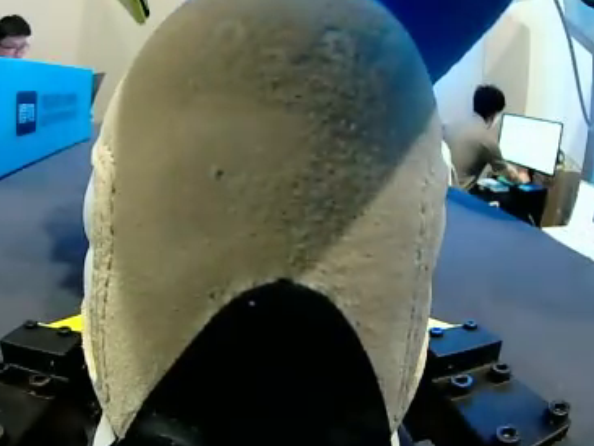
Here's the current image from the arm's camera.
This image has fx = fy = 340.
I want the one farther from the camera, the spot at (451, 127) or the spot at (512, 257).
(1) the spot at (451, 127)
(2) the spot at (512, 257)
(1) the spot at (451, 127)
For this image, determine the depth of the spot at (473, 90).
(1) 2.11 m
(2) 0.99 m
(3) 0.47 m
(1) 2.11 m
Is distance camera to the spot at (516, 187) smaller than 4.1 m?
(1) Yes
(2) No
(1) Yes
